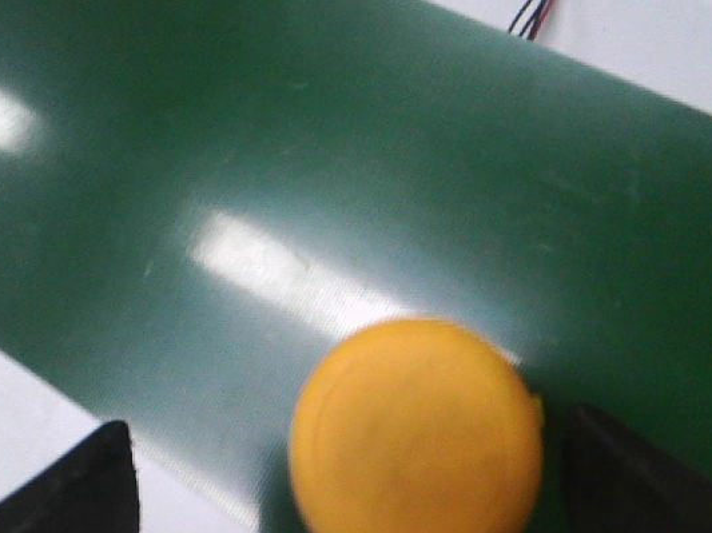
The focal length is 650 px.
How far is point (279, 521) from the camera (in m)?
0.170
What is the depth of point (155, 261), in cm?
19.0
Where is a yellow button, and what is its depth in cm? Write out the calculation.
Position in the image: (416, 445)
Edges: (290, 456), (541, 456)
Size in pixels = 541 - 290 = 251 px
Physical size: about 4.5 cm
Depth = focal length * physical size / size in pixels = 650 * 4.5 / 251 = 11.7 cm
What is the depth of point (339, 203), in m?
0.181
